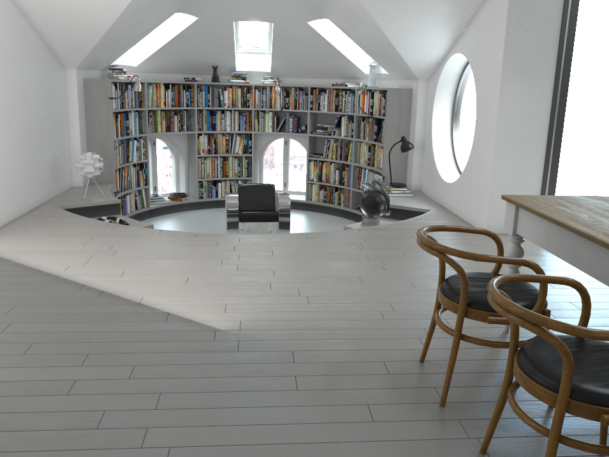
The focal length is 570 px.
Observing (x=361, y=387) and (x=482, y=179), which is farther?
(x=482, y=179)

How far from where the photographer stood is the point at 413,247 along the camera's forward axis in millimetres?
4967

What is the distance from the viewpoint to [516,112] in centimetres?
526

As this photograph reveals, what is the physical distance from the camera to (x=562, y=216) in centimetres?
267

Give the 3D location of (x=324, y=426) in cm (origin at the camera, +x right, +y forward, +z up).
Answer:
(8, 235, -81)

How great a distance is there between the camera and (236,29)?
865 cm

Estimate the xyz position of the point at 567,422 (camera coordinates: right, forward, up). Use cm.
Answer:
(112, 243, -83)

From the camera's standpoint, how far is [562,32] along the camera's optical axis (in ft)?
16.7

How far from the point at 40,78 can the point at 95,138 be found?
1.37m

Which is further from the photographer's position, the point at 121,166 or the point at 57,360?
the point at 121,166

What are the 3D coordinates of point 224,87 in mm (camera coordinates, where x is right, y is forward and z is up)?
(-1336, 9344, 2350)

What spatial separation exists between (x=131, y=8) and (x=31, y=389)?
4375 mm

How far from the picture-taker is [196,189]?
9.23 m

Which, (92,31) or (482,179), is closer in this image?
(482,179)

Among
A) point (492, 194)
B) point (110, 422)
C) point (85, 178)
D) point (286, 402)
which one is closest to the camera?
point (110, 422)

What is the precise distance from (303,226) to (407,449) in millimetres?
6269

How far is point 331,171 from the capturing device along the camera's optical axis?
912cm

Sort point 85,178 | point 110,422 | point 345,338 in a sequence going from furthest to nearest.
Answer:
point 85,178, point 345,338, point 110,422

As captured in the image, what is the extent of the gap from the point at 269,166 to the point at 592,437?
3106 cm

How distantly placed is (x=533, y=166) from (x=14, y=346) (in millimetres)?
4596

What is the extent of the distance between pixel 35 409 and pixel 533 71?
4.80 meters

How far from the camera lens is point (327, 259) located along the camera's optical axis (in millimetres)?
4571

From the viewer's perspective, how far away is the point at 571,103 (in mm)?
19314
